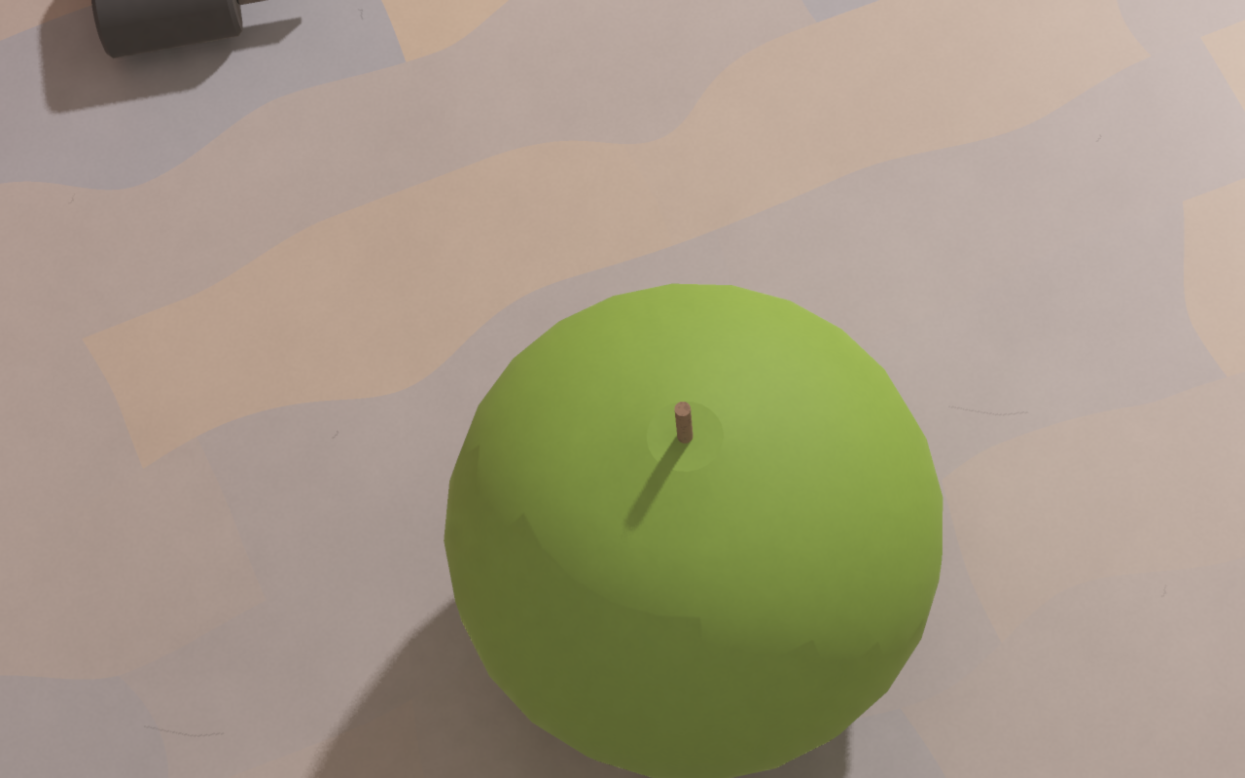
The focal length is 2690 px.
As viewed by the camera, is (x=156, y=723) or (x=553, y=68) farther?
(x=553, y=68)

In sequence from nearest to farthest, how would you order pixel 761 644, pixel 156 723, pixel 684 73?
pixel 761 644 → pixel 156 723 → pixel 684 73

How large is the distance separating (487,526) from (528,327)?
0.305 ft

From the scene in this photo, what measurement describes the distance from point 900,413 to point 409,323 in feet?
0.389

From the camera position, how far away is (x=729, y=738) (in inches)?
16.90

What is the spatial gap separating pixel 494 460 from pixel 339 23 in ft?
0.491

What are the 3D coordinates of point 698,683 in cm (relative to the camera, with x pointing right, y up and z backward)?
(1.2, -4.6, -42.0)

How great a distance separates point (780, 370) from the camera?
0.429m

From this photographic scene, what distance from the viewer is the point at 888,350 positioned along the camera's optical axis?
511 mm

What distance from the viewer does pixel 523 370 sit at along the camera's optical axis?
442 mm

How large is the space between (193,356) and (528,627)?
123 mm

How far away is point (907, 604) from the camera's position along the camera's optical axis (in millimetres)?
433

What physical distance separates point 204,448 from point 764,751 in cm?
13.6

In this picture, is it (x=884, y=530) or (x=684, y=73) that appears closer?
(x=884, y=530)

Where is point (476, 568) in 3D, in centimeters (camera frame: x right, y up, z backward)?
(-2.4, -2.9, -43.5)

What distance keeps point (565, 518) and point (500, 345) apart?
0.330 ft

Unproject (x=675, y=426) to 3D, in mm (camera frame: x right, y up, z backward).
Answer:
(8, -6, -422)

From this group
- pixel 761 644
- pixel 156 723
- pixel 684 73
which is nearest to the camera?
pixel 761 644

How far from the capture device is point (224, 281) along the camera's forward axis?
52.6cm

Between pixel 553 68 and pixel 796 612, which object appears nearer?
pixel 796 612

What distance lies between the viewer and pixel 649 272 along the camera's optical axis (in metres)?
0.521

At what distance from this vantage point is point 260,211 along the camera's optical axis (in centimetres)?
53.2

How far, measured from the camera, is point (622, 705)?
42.6 cm
